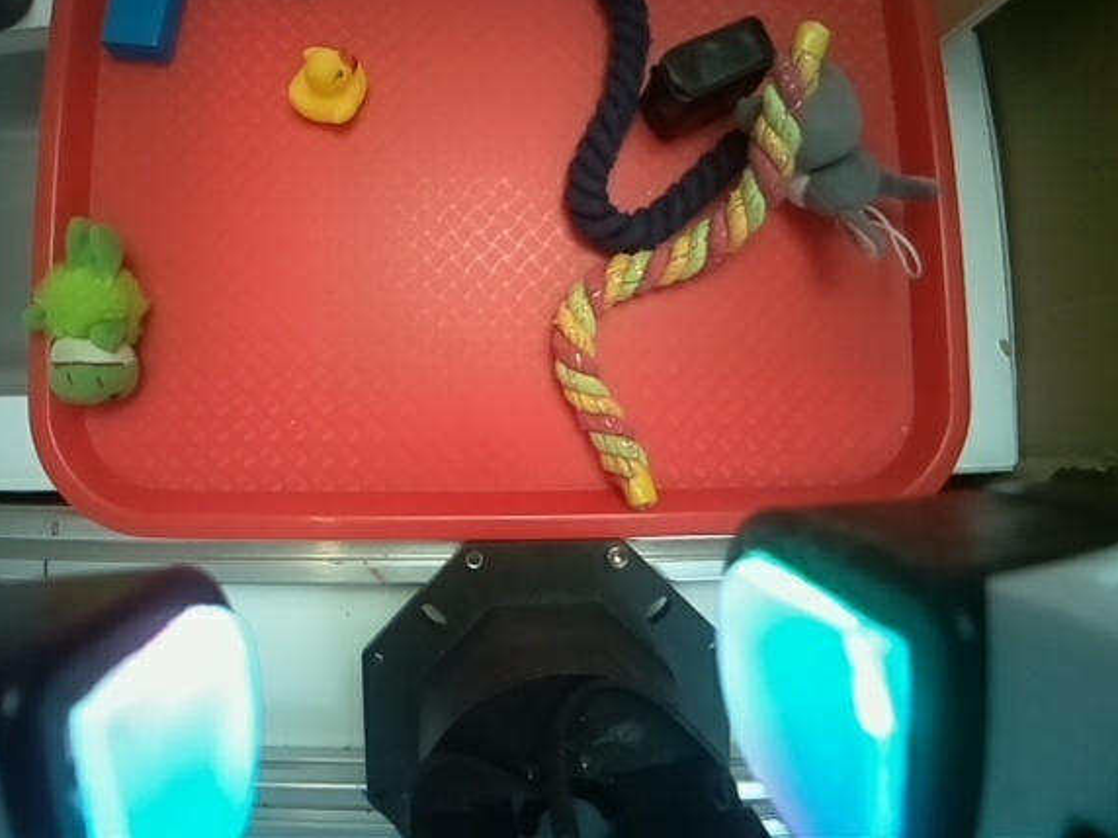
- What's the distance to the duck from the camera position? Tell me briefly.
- Seen from the camera, the duck lies at a depth of 10.8 inches.
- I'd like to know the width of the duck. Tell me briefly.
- In reality, the duck is 1.3 inches wide.
